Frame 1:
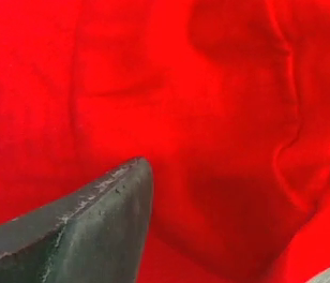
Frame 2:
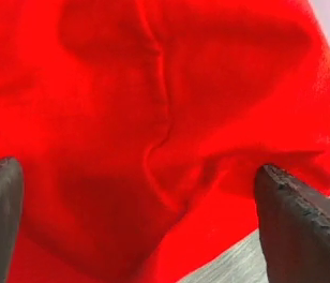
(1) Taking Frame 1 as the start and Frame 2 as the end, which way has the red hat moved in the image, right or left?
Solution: Left.
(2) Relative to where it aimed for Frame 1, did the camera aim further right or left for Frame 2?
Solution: Right.
